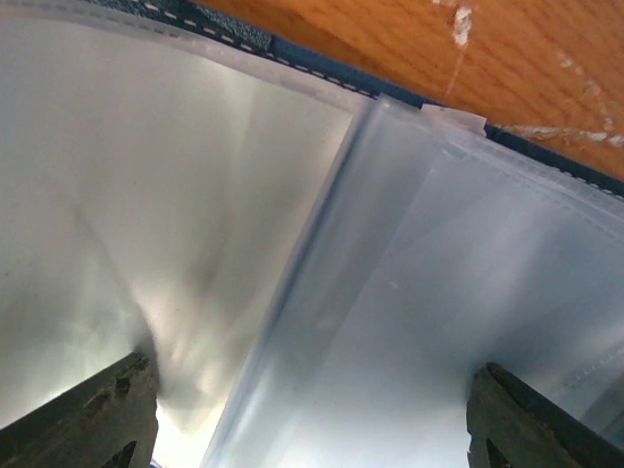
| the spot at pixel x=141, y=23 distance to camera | 0.07 m |
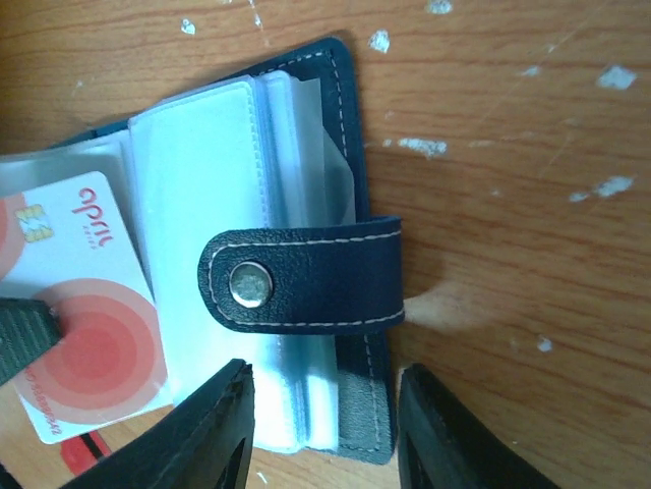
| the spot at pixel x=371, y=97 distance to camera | 0.09 m |
